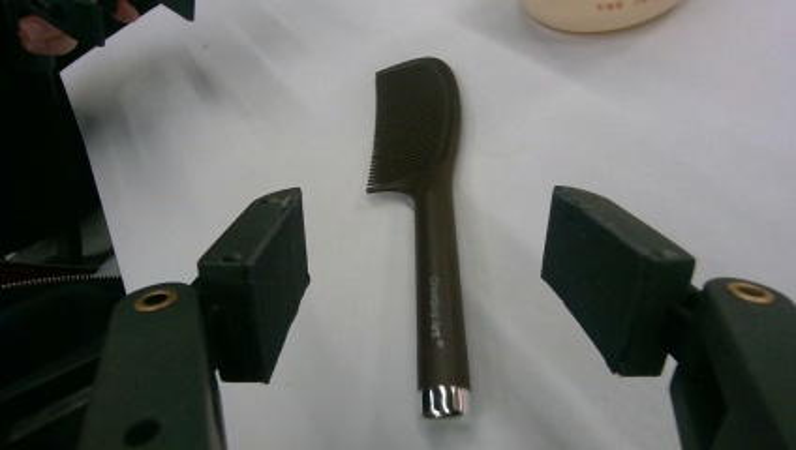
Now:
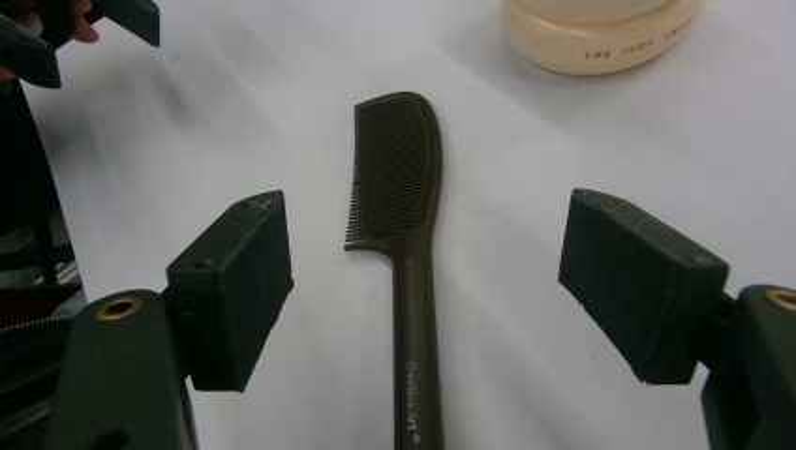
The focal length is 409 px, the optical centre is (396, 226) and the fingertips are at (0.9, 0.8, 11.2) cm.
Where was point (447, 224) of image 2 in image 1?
[466, 167]
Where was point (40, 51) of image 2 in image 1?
[88, 8]
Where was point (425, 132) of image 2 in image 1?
[444, 88]
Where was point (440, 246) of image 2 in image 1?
[459, 187]
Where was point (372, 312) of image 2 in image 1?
[394, 247]
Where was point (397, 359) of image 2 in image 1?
[419, 286]
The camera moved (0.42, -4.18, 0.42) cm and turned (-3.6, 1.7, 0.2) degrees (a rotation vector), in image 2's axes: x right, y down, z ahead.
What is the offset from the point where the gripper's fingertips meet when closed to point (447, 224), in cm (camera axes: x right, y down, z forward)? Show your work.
Match in image 1: (466, 167)
Lens distortion: small
With the camera's turn undone = (466, 167) rotated by (3.6, -1.7, -0.2) degrees = (454, 141)
Parallax in y = 141 - 224 = -83 px
Pixels from centre = 141 - 226 = -85 px
Depth = (focal length * move down - pixels from centre * move ahead) / parallax = (409 * (-4.18) - (-85) * 0.42) / (-83) = (-1709.62 - (-35.7)) / (-83) = -1673.92 / (-83) = 20.2 cm
Right of the camera = (x - centre x) * depth / focal length = (447 - 396) * 20.2 / 409 = 2.5 cm
Down from the camera = (y - centre y) * depth / focal length = (224 - 226) * 20.2 / 409 = -0.1 cm
Offset = (right, down, depth) - fingertips = (2.5, -0.1, 20.2) - (0.9, 0.8, 11.2) = (1.6, -0.9, 9.0) cm
Between the fingers? no
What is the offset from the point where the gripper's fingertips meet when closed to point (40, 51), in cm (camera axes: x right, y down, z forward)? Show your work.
Match in image 1: (88, 8)
Lens distortion: small
With the camera's turn undone = (88, 8) rotated by (3.6, -1.7, -0.2) degrees = (56, -31)
Parallax in y = -31 - 51 = -82 px
Pixels from centre = -31 - 226 = -257 px
Depth = (focal length * move down - pixels from centre * move ahead) / parallax = (409 * (-4.18) - (-257) * 0.42) / (-82) = (-1709.62 - (-107.94)) / (-82) = -1601.68 / (-82) = 19.5 cm
Right of the camera = (x - centre x) * depth / focal length = (40 - 396) * 19.5 / 409 = -17.0 cm
Down from the camera = (y - centre y) * depth / focal length = (51 - 226) * 19.5 / 409 = -8.3 cm
Offset = (right, down, depth) - fingertips = (-17.0, -8.3, 19.5) - (0.9, 0.8, 11.2) = (-17.9, -9.1, 8.3) cm
Between the fingers? no
